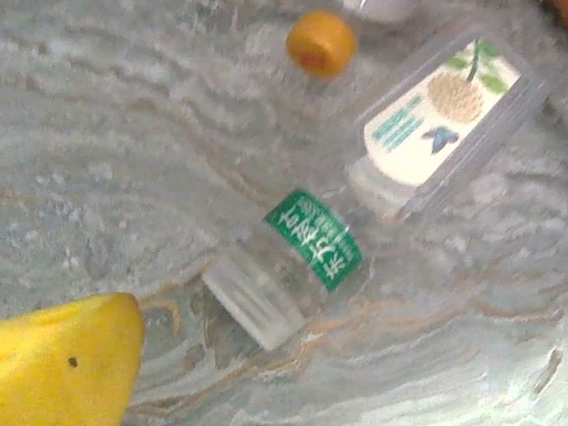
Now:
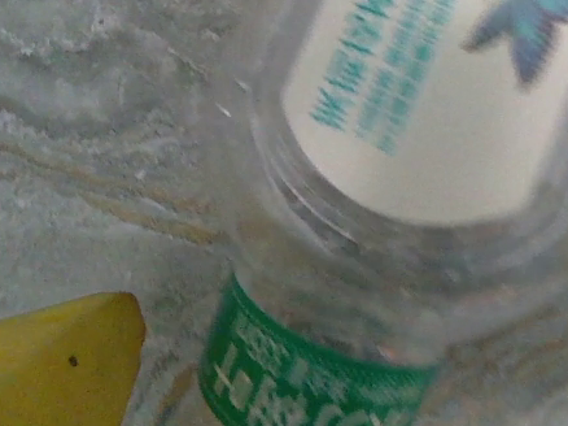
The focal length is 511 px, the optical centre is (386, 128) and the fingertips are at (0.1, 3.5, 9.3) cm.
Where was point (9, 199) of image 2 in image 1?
[171, 144]
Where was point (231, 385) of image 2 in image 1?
[288, 220]
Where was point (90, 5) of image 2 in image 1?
[248, 82]
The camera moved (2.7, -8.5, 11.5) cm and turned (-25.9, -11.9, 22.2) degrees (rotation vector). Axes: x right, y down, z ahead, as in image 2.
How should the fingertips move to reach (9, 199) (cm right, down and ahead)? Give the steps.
In image 1: (171, 144)
Lens distortion: small
With the camera's turn undone = (171, 144) rotated by (25.9, 11.9, -22.2) degrees = (255, -25)
Shift in x = 255 - 9 = 246 px
Pixels from centre = 255 - 386 = -131 px
Depth = (focal length * move right - pixels from centre * move ahead) / shift = (511 * 2.7 - (-131) * 11.5) / 246 = (1379.7 - (-1506.5)) / 246 = 2886.2 / 246 = 11.7 cm
Right of the camera ~ -8.8 cm
Down from the camera ~ 1.7 cm
From the fingertips = (right, down, depth) - fingertips = (-8.8, 1.7, 11.7) - (0.1, 3.5, 9.3) = (-8.9, -1.8, 2.4) cm
Is that point where the fingertips would close? no
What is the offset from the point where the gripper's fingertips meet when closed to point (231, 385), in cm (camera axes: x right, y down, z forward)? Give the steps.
In image 1: (288, 220)
Lens distortion: small
With the camera's turn undone = (288, 220) rotated by (25.9, 11.9, -22.2) degrees = (391, 0)
Shift in y = 0 - 385 = -385 px
Pixels from centre = 0 - 128 = -128 px
Depth = (focal length * move down - pixels from centre * move ahead) / shift = (511 * (-8.5) - (-128) * 11.5) / (-385) = (-4343.5 - (-1472)) / (-385) = -2871.5 / (-385) = 7.5 cm
Right of the camera = (x - centre x) * depth / focal length = (231 - 386) * 7.5 / 511 = -2.3 cm
Down from the camera = (y - centre y) * depth / focal length = (385 - 128) * 7.5 / 511 = 3.8 cm
From the fingertips = (right, down, depth) - fingertips = (-2.3, 3.8, 7.5) - (0.1, 3.5, 9.3) = (-2.4, 0.3, -1.8) cm
Is that point where the fingertips would close? maybe
